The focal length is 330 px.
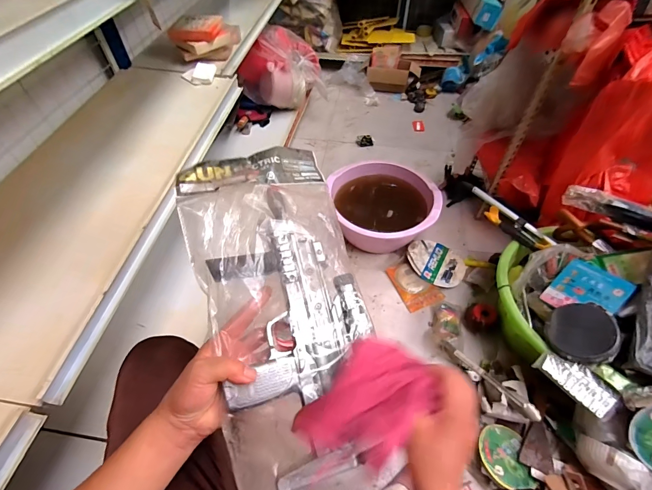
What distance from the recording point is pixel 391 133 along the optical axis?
5.453ft

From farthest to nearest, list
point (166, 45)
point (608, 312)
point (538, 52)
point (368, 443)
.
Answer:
point (166, 45) → point (538, 52) → point (608, 312) → point (368, 443)

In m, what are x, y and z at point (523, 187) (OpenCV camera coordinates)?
(0.603, -0.175, 1.002)

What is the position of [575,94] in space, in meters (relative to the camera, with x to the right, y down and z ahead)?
(0.667, -0.401, 0.880)

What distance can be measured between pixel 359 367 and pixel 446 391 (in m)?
0.098

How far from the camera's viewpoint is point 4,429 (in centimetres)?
40.5

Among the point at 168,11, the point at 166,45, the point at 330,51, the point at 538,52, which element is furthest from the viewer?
the point at 330,51

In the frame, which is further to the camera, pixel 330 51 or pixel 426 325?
pixel 330 51

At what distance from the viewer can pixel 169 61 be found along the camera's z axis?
1.044m

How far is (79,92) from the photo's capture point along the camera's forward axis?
3.016 ft

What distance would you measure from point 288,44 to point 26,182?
1.254 metres

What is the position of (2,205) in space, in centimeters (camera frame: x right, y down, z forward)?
(-66.4, -8.0, 67.4)

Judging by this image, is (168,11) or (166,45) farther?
(168,11)

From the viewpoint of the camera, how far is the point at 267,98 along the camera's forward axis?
5.072 ft

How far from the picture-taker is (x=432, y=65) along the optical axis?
6.163 ft

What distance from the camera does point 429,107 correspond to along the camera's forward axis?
1.779m

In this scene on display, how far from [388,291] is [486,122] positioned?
2.142 ft

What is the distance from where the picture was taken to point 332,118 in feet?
5.855

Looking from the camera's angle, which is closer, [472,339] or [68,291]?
[68,291]

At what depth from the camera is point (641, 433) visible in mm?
663

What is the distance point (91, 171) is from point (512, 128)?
117.7cm

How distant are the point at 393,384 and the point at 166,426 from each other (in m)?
0.226

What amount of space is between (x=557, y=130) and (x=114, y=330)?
1.328 metres
